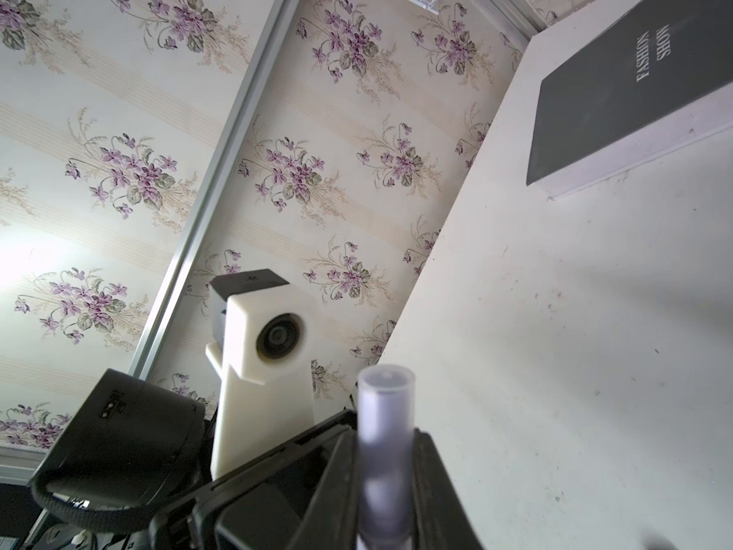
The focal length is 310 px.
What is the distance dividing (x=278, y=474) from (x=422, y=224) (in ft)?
1.836

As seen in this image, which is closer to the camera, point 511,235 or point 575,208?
point 575,208

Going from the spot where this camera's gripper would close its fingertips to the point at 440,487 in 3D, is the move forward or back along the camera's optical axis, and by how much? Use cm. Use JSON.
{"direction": "back", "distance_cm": 2.5}

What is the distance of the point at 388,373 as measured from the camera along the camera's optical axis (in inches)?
3.61

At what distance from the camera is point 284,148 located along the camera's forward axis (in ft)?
1.791

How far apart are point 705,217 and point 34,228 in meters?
0.807

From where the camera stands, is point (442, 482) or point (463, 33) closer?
point (442, 482)

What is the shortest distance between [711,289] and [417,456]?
0.902 feet

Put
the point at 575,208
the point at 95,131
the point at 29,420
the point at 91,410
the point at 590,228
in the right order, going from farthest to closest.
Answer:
1. the point at 29,420
2. the point at 95,131
3. the point at 575,208
4. the point at 590,228
5. the point at 91,410

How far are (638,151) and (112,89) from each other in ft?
2.219

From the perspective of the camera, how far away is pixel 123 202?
0.505 meters

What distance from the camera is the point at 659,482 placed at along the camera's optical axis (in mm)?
202

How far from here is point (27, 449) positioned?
0.552 meters

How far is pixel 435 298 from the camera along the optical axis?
523mm

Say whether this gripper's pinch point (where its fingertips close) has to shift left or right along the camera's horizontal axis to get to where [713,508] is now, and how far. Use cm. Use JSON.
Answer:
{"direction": "right", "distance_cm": 20.6}

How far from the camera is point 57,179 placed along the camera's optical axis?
0.479 m

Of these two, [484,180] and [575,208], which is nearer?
[575,208]

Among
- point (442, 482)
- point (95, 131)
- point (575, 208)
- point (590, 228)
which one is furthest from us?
point (95, 131)

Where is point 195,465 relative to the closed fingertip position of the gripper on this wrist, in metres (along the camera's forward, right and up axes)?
(0.086, -0.102, -0.052)

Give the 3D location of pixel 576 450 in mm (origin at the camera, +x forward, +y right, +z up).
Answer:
(254, 179, -139)

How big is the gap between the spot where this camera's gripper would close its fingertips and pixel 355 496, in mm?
23

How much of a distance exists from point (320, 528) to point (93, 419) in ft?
0.528

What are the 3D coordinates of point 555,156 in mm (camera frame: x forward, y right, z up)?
(340, 216, 125)

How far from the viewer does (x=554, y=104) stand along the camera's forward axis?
375 millimetres

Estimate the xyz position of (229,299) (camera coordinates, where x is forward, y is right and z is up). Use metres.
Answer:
(0.124, -0.054, -0.009)

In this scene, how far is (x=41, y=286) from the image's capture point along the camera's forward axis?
505 mm

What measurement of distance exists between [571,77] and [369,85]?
12.70 inches
